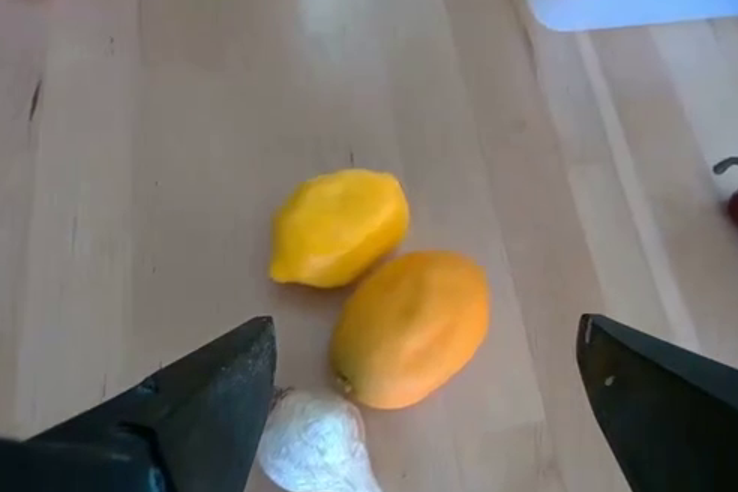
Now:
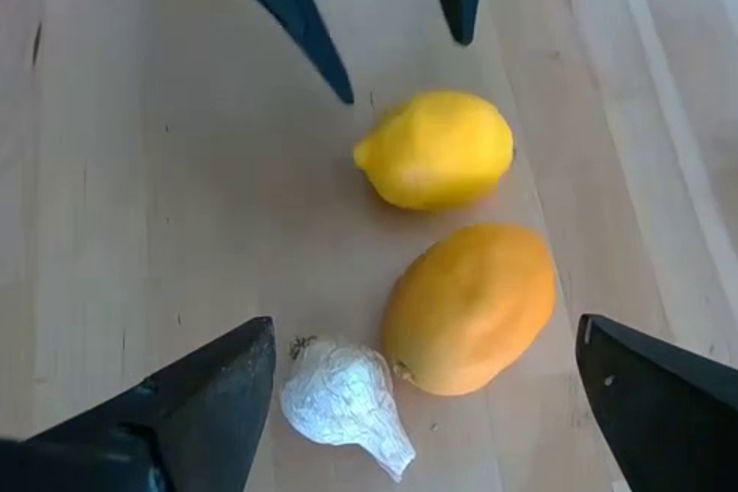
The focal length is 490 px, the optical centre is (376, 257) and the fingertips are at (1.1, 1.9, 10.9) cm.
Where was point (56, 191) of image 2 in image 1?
[45, 240]
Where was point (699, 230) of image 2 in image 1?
[653, 287]
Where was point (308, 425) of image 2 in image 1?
[282, 475]
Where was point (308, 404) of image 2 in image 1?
[283, 455]
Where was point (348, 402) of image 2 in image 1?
[322, 453]
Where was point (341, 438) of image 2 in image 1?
[314, 488]
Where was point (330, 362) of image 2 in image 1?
[306, 413]
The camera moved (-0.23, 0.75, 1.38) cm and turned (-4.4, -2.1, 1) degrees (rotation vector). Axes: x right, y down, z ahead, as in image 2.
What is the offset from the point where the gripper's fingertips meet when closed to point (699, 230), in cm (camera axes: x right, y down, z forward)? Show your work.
In image 1: (653, 287)
Lens distortion: small
Without the rotation = (653, 287) rotated by (4.4, 2.1, -1) degrees = (677, 244)
Shift in x = 677 - 699 = -22 px
Pixels from centre = 677 - 376 = 301 px
Depth = (focal length × move right - pixels from centre × move ahead) / shift = (490 × (-0.23) - 301 × 1.38) / (-22) = (-112.7 - 415.38) / (-22) = -528.08 / (-22) = 24.0 cm
Right of the camera ≈ 16.0 cm
Down from the camera ≈ -1.4 cm
From the fingertips = (right, down, depth) - fingertips = (16.0, -1.4, 24.0) - (1.1, 1.9, 10.9) = (14.9, -3.3, 13.1) cm
If I closed now, would that point be between the fingertips? no
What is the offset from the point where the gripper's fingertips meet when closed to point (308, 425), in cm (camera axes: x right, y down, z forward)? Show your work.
In image 1: (282, 475)
Lens distortion: small
Without the rotation = (282, 475) rotated by (4.4, 2.1, -1) degrees = (306, 432)
Shift in y = 432 - 425 = 7 px, too small to triangulate
Estimated depth ≈ 17.4 cm
Right of the camera = (x - centre x) × depth / focal length = (308 - 376) × 17.4 / 490 = -2.4 cm
Down from the camera = (y - centre y) × depth / focal length = (425 - 257) × 17.4 / 490 = 6.0 cm
From the fingertips = (right, down, depth) - fingertips = (-2.4, 6.0, 17.4) - (1.1, 1.9, 10.9) = (-3.5, 4.1, 6.5) cm
If I closed now, would that point be between the fingertips? no
